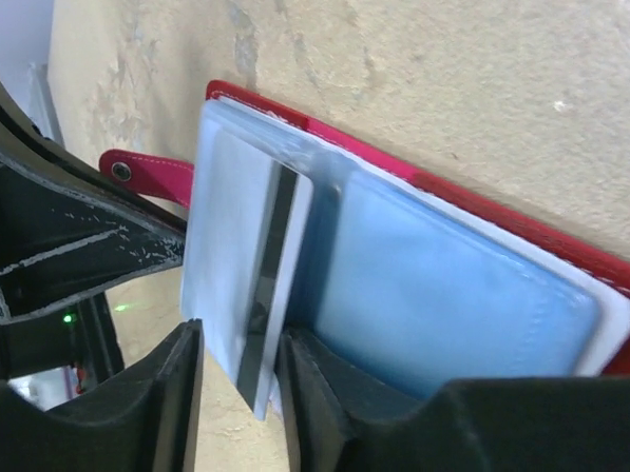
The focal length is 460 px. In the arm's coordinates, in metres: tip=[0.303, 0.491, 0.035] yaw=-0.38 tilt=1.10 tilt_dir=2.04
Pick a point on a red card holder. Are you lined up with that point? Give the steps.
Red card holder: at (156, 177)
Going straight down, the gripper lands at: (242, 306)
Gap right in the picture ≈ -0.069 m
Gap up in the picture ≈ 0.037 m
Picture right, in the arm's axes = (cos(yaw), sin(yaw)) = (cos(-0.38), sin(-0.38)) = (0.929, -0.371)
Picture up, in the arm's axes = (-sin(yaw), cos(yaw)) = (0.371, 0.929)
Move = gap right * picture right + gap up * picture up = -0.069 * (0.929, -0.371) + 0.037 * (0.371, 0.929) = (-0.050, 0.060) m
Goal = tip + move = (0.303, 0.491) + (-0.050, 0.060) = (0.253, 0.551) m
Distance to move = sqrt((-0.050)^2 + 0.060^2) = 0.078 m
Lined up (within 0.02 m)? 0.078 >= 0.02, so no
